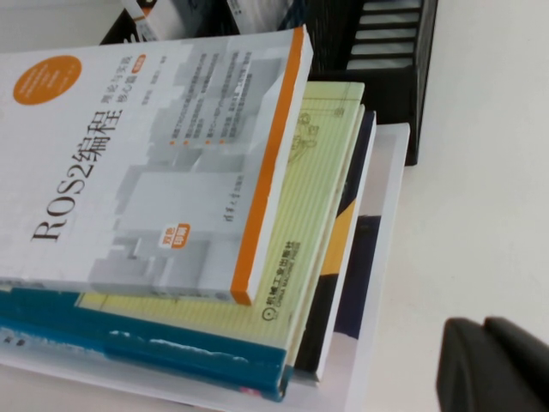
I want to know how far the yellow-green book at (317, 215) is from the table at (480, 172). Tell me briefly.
Around 7.6 in, point to point.
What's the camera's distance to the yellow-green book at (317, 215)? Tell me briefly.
About 10.8 in.
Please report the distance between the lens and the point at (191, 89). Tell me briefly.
12.6 in or so.
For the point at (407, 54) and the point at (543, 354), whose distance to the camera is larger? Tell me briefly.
Looks like the point at (407, 54).
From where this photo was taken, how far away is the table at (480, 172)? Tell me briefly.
16.0 in or so.
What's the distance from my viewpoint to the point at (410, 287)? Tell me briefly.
About 14.2 in from the camera.
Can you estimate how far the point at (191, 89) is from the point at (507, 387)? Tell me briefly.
Approximately 10.7 in.
